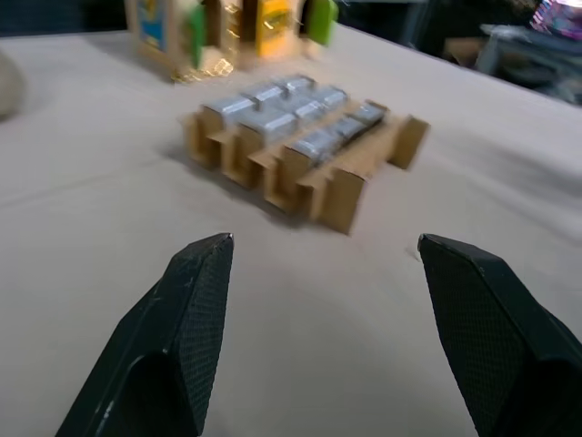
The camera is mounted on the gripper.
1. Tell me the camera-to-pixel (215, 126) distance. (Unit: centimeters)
30.2
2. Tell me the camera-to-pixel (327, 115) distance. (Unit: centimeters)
34.0
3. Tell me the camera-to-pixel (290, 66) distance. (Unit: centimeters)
56.0
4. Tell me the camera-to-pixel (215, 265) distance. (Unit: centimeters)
8.5
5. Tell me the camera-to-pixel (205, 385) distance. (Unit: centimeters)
7.3
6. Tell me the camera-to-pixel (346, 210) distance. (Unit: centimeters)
25.7
